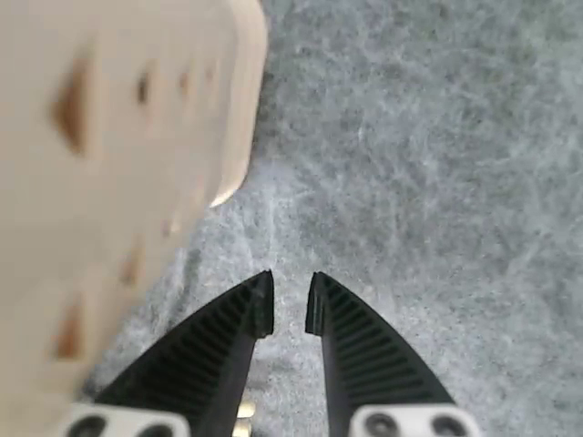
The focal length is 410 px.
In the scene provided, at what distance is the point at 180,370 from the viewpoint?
0.09 metres

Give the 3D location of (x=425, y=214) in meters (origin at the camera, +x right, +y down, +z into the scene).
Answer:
(0.049, 0.000, 0.147)

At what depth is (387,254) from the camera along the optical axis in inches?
5.91

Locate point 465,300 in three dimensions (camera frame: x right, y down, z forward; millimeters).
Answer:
(65, 31, 151)

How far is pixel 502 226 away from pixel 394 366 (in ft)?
0.27

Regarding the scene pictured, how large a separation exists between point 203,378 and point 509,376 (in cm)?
12.4

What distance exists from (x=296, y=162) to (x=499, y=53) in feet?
0.25

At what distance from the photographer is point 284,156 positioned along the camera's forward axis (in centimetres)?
14.6

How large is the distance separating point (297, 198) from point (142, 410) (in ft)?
0.29

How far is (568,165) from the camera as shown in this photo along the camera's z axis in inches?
5.53

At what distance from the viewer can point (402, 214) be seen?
0.15 meters

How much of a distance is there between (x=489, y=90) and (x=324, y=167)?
60 millimetres

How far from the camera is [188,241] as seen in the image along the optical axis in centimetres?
15.4

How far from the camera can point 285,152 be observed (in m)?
0.15

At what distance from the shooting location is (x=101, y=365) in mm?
165

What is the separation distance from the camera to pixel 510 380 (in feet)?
0.51

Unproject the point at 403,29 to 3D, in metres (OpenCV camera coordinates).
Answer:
(0.038, -0.061, 0.136)

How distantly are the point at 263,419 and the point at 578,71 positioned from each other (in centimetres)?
16.9
